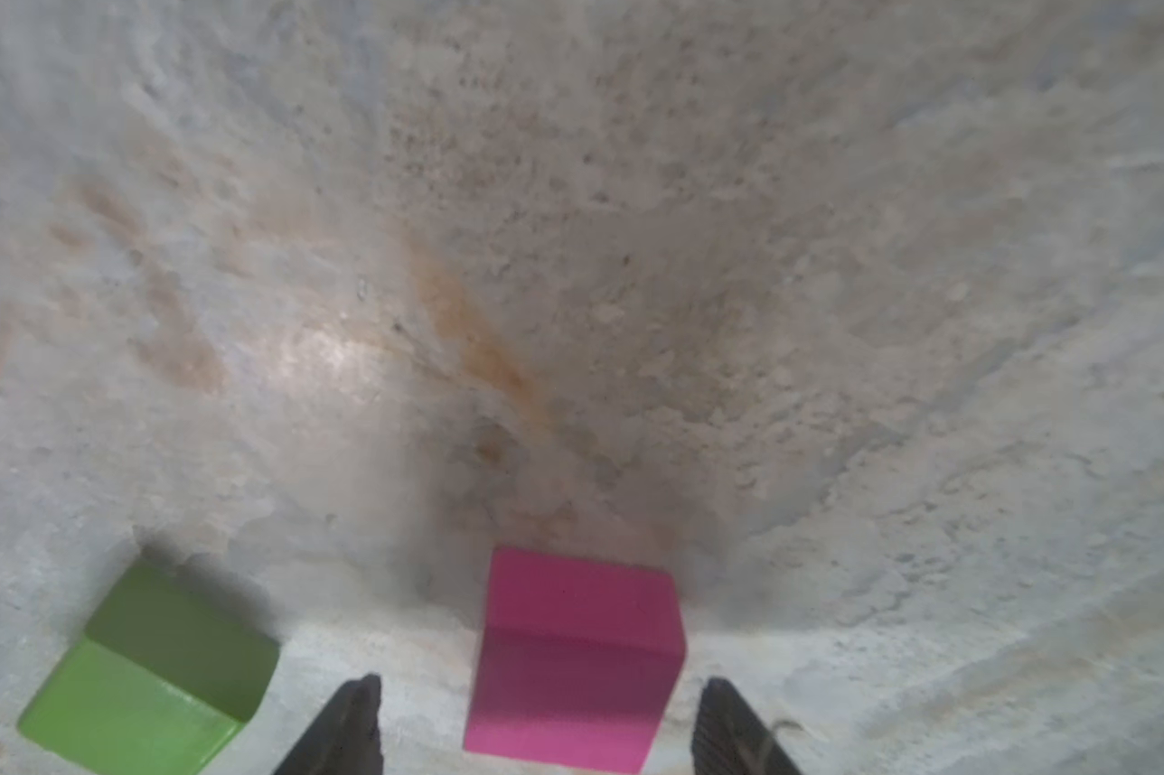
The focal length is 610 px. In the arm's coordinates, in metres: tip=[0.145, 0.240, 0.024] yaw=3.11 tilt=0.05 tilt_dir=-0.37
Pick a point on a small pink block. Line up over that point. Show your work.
Small pink block: pixel (576, 659)
Spot straight below the gripper: (540, 697)
Error right in the picture: about 0.006 m
Error up in the picture: about 0.007 m
Picture right, in the arm's axes = (cos(yaw), sin(yaw)) = (cos(3.11), sin(3.11)) = (-1.000, 0.032)
Picture up, in the arm's axes = (-sin(yaw), cos(yaw)) = (-0.032, -1.000)
Move = error right * picture right + error up * picture up = 0.006 * (-1.000, 0.032) + 0.007 * (-0.032, -1.000) = (-0.006, -0.007) m
Goal = tip + move = (0.145, 0.240) + (-0.006, -0.007) = (0.139, 0.233) m
Distance to move = sqrt((-0.006)^2 + (-0.007)^2) = 0.009 m
Lined up to begin with (within 0.02 m)? 0.009 < 0.02, so yes
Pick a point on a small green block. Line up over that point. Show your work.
Small green block: pixel (152, 685)
Spot straight below the gripper: (540, 697)
Error right in the picture: about -0.062 m
Error up in the picture: about -0.001 m
Picture right, in the arm's axes = (cos(yaw), sin(yaw)) = (cos(3.11), sin(3.11)) = (-1.000, 0.032)
Picture up, in the arm's axes = (-sin(yaw), cos(yaw)) = (-0.032, -1.000)
Move = error right * picture right + error up * picture up = -0.062 * (-1.000, 0.032) + (-0.001) * (-0.032, -1.000) = (0.062, -0.001) m
Goal = tip + move = (0.145, 0.240) + (0.062, -0.001) = (0.207, 0.239) m
Distance to move = sqrt(0.062^2 + (-0.001)^2) = 0.062 m
Lined up to begin with (within 0.02 m)? 0.062 >= 0.02, so no
